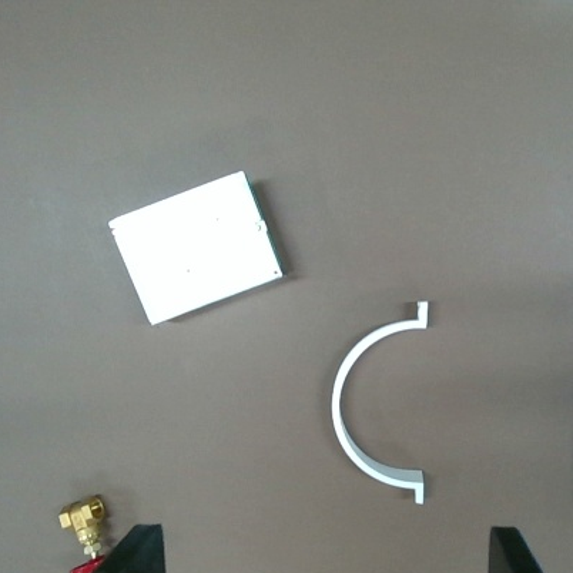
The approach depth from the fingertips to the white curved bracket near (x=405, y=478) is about 376 mm.
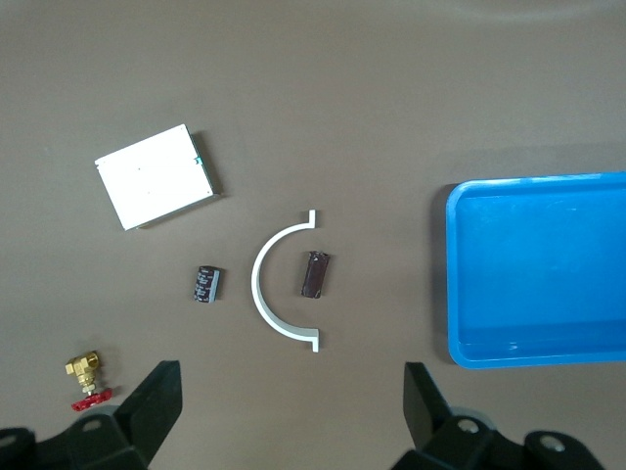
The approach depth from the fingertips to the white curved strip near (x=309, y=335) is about 365 mm.
